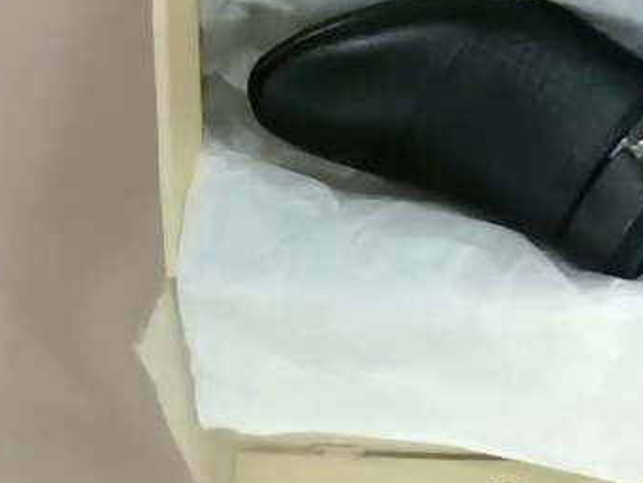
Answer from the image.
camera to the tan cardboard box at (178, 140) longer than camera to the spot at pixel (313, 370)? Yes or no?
No.

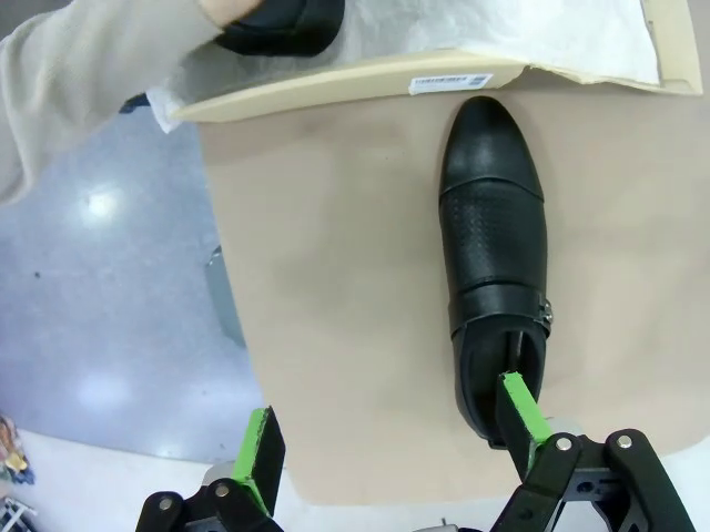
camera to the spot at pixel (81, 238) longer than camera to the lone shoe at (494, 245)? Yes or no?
Yes.

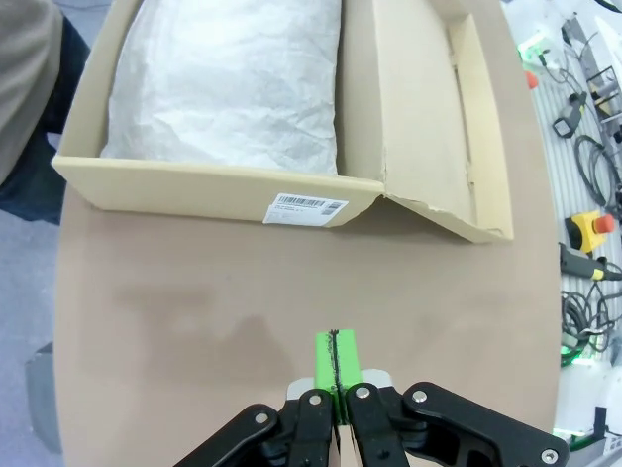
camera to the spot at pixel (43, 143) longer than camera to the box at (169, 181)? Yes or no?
Yes.

